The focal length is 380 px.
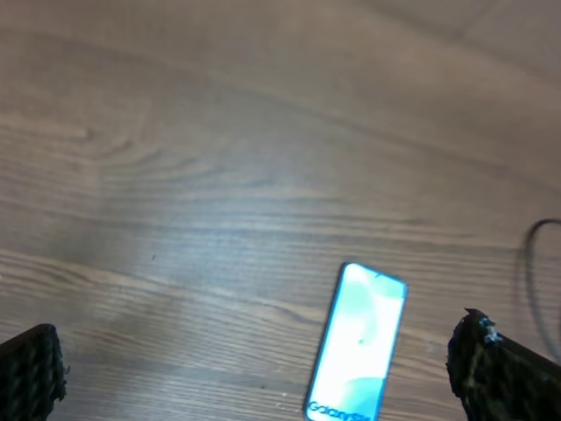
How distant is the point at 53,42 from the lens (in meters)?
0.34

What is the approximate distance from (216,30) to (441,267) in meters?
0.36

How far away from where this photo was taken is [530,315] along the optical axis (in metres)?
0.48

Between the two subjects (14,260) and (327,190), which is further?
(327,190)

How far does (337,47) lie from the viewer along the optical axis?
1.468 feet

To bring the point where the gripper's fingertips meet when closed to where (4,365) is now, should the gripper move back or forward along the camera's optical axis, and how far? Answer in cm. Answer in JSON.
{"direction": "back", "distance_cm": 2.5}

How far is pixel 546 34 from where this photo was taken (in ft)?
1.69

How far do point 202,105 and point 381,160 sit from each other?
0.684 feet

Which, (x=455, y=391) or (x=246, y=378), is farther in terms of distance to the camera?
(x=246, y=378)

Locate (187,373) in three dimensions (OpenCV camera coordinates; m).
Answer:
(-0.083, 0.146, 0.332)

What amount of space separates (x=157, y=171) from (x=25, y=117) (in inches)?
4.91

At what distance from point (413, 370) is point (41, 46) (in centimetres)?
49.1

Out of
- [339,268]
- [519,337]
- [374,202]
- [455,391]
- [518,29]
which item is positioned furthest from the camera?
[518,29]

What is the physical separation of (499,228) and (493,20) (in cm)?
26.3

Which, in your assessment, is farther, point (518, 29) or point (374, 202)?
point (518, 29)

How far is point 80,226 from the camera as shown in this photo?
0.32m

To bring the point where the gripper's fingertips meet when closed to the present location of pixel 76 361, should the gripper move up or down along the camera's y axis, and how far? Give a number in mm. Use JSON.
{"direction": "down", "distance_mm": 93}

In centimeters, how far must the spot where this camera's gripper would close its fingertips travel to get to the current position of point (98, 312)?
27.0

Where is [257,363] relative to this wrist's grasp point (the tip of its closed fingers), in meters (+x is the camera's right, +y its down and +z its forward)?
(-0.013, 0.109, 0.260)

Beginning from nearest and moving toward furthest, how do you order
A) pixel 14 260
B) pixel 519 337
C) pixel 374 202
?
pixel 14 260, pixel 374 202, pixel 519 337

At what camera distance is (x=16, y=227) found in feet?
0.99

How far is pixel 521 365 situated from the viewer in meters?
0.07

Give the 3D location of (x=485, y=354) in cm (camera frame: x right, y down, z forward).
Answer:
(4.3, 3.0, 8.3)

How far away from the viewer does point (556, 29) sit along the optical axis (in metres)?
0.51

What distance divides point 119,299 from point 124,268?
0.03 m

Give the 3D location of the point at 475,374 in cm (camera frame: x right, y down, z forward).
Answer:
(4.3, 3.6, 8.7)

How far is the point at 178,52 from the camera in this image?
0.38 metres
